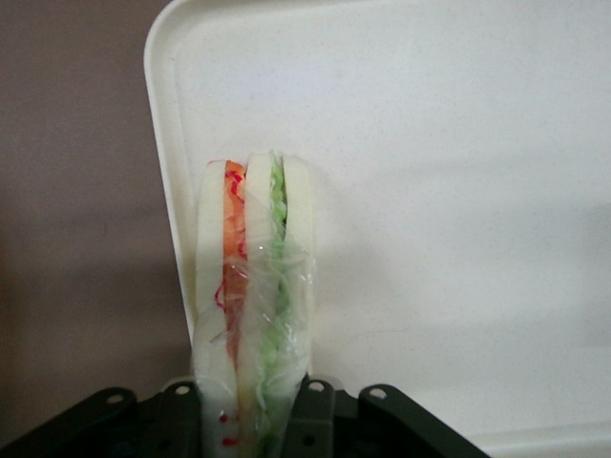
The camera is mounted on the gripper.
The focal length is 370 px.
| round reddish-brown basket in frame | No. |
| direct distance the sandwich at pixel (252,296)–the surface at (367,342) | 10 centimeters. |
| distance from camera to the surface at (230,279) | 13 centimeters. |
